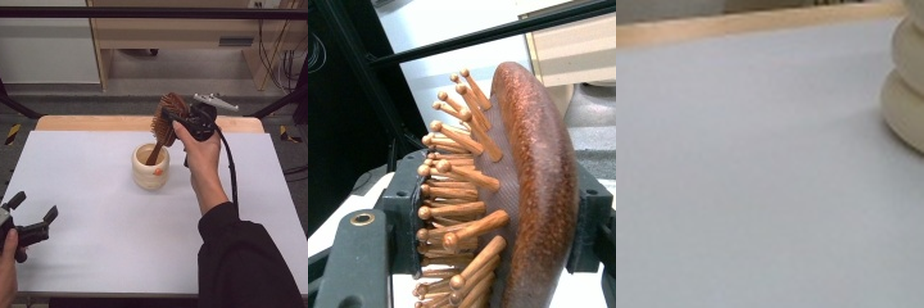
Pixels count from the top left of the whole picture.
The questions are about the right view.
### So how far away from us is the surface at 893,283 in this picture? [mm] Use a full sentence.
From the lens, the surface at 893,283 is about 272 mm away.

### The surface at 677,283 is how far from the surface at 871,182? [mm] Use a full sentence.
The direct distance between the surface at 871,182 and the surface at 677,283 works out to 126 mm.

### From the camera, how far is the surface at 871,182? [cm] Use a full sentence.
The distance from the camera to the surface at 871,182 is 33.6 cm.

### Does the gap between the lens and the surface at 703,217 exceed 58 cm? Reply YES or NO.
NO

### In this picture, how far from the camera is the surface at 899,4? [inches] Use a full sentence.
Relative to the camera, the surface at 899,4 sits at a depth of 26.5 in.

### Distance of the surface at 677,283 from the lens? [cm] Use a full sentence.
The camera sees the surface at 677,283 at a depth of 25.5 cm.

